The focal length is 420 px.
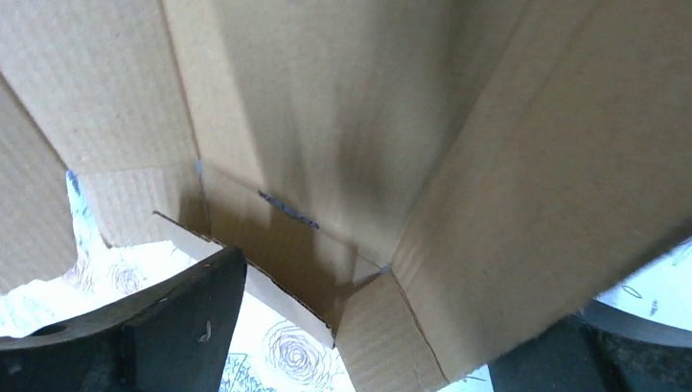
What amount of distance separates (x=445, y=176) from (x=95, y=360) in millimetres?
91

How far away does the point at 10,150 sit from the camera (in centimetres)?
13.8

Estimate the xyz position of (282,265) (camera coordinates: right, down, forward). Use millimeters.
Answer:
(-26, 29, 172)

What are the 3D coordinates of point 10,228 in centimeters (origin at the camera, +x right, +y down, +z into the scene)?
(-12.1, 1.2, 15.1)

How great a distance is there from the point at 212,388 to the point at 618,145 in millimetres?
117

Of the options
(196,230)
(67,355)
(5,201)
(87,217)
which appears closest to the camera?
(67,355)

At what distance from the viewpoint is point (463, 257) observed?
0.360 ft

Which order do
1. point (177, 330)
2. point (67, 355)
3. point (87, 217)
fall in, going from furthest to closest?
point (87, 217) → point (177, 330) → point (67, 355)

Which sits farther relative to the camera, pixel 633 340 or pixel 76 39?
pixel 76 39

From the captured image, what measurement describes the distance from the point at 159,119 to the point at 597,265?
0.455ft

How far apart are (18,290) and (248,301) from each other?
167mm

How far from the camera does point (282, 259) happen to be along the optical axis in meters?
0.172

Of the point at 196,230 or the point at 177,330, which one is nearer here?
the point at 177,330

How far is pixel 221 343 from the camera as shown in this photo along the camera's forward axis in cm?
12.5

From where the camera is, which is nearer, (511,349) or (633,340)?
(633,340)

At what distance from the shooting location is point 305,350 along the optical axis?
197mm

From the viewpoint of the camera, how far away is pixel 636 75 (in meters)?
0.062

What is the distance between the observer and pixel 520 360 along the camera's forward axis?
100 millimetres

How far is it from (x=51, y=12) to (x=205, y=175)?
0.074 m

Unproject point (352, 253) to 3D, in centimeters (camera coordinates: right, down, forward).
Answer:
(0.3, 2.3, 16.4)

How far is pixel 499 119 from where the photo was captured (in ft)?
0.306

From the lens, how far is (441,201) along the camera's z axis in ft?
0.392

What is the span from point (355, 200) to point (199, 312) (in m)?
0.062
